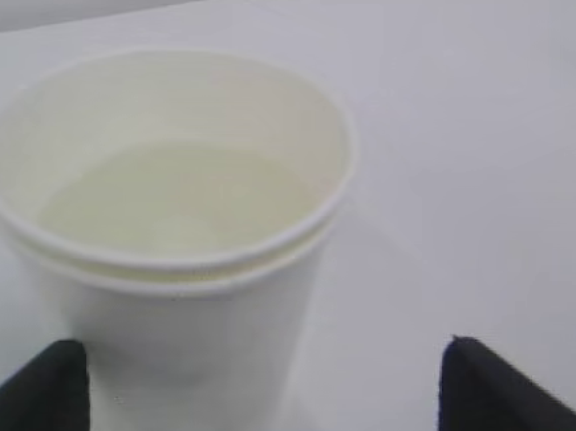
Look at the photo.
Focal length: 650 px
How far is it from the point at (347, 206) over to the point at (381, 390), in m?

0.082

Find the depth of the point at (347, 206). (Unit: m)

0.241

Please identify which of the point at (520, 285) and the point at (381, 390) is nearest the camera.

point at (381, 390)

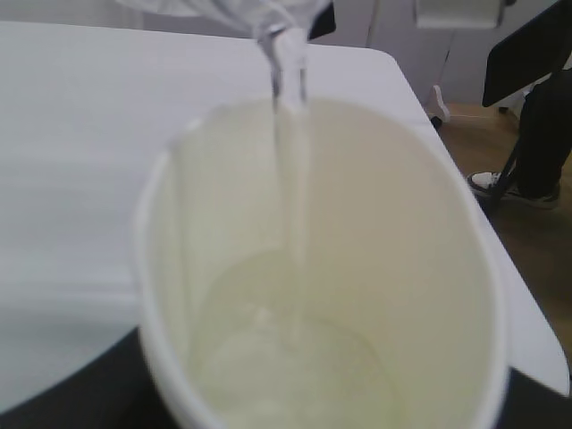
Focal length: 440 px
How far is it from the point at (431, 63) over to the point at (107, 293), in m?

1.855

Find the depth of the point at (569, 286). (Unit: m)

1.191

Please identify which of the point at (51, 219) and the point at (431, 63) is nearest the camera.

point at (51, 219)

